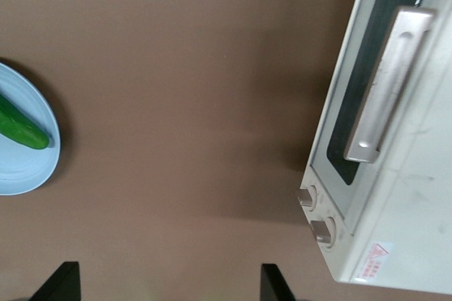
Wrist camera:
In the hand cam, gripper up or down to aim squarely at the handle near (387, 83)?
Answer:
up
Looking down from my wrist, is the handle near (387, 83) off to my left?
Answer:
No
How much more must the gripper move forward for its fingers to be level with the handle near (387, 83) (m)? Leave out the unit.
Answer:
0.121
